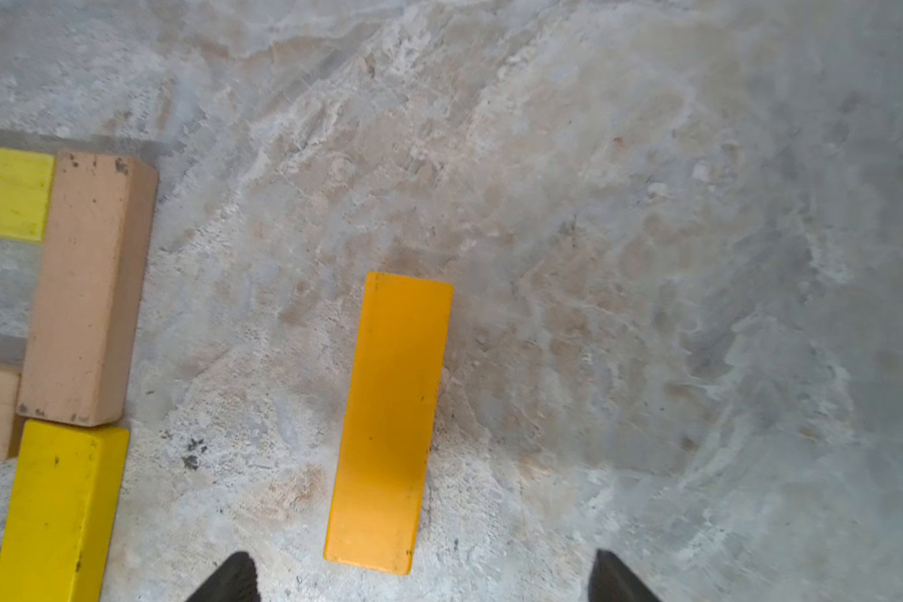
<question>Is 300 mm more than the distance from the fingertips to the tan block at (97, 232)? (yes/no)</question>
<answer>yes</answer>
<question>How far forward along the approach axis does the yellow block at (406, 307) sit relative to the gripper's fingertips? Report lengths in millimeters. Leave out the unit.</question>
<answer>69</answer>
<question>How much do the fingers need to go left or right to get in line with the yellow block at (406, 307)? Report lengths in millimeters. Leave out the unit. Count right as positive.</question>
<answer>-4</answer>
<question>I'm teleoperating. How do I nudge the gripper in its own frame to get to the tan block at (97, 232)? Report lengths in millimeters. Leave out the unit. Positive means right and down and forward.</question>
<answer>[-115, -47, 89]</answer>
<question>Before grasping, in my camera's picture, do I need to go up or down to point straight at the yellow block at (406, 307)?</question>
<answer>up</answer>
